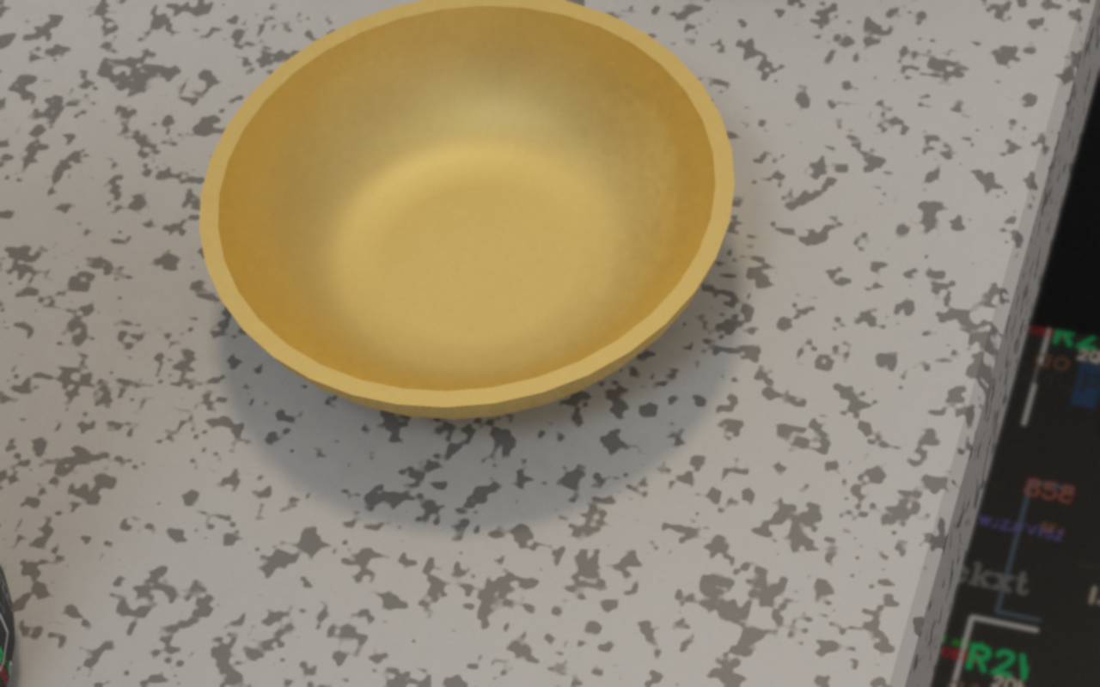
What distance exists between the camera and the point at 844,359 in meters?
0.519

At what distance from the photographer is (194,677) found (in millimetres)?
494

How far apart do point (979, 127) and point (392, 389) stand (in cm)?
11.6

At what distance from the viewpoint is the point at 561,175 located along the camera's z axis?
0.542 m

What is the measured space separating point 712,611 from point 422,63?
0.112m

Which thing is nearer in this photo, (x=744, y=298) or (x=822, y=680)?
(x=822, y=680)

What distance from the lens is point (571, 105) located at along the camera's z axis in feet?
1.785

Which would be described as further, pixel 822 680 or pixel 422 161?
pixel 422 161

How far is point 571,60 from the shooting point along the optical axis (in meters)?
0.542

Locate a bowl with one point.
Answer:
[467,204]

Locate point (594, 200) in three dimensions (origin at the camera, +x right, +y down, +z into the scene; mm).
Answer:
(7, -24, 538)

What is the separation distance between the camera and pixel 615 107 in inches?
21.25

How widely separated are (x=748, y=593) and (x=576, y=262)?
2.68 inches

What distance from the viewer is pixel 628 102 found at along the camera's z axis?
0.538 metres

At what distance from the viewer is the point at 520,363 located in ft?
1.702

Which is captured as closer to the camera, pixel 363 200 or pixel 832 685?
pixel 832 685

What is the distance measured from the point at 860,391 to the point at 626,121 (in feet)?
0.204

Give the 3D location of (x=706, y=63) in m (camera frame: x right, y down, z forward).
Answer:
(0.027, -0.048, 0.560)
